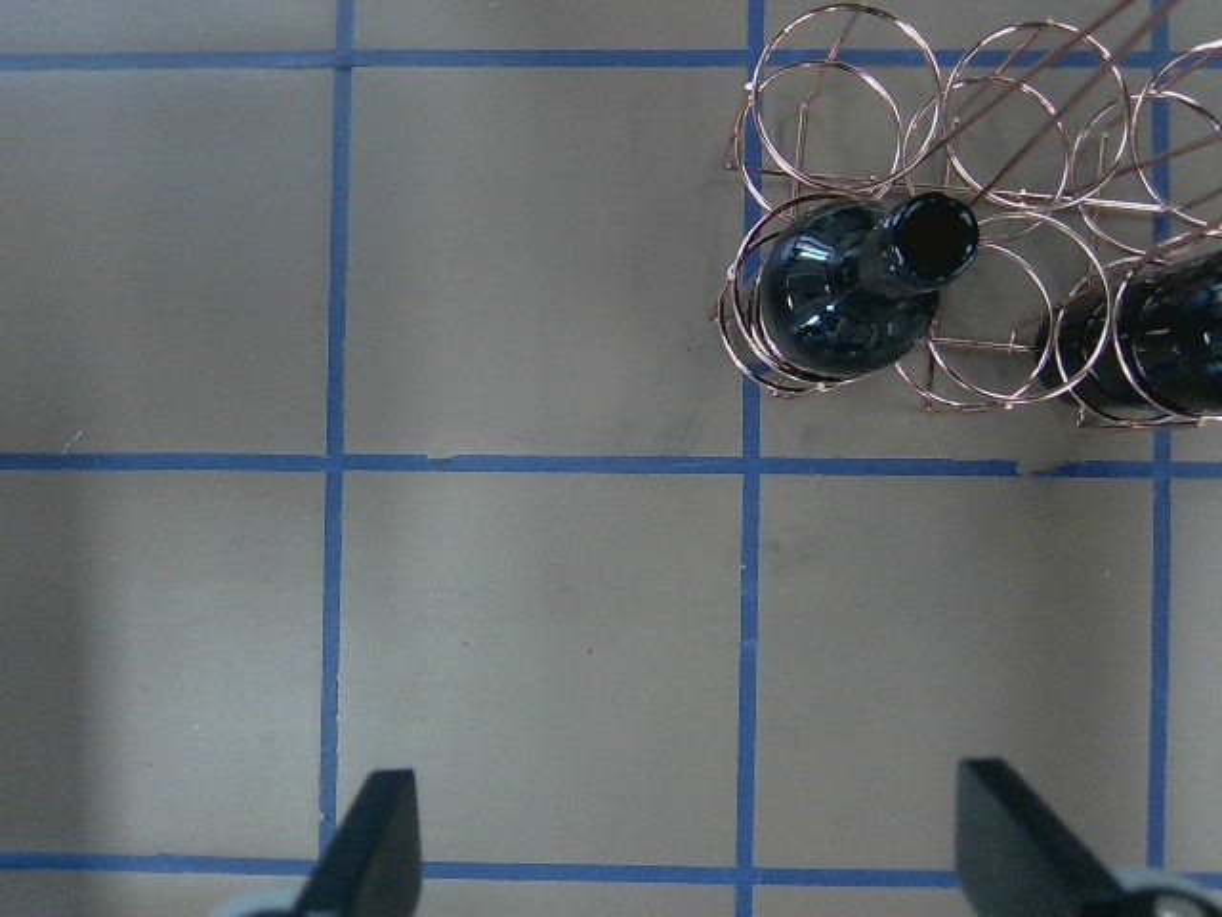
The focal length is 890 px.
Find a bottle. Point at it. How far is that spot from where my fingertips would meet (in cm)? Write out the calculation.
Where the fingertips would meet: pixel (680, 778), depth ≈ 16.0 cm
Bottle: pixel (854, 276), depth ≈ 31.9 cm
Forward = object depth - fingertip depth = 31.9 - 16.0 = 15.9 cm
Right of the fingertips ≈ 7.4 cm
Down from the fingertips ≈ -12.3 cm
Total distance = √(forward² + right² + down²) = √(15.9² + 7.4² + (-12.3)²) = 21.4 cm
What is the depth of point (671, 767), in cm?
51.6
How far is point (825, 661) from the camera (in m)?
0.52
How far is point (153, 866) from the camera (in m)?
0.52
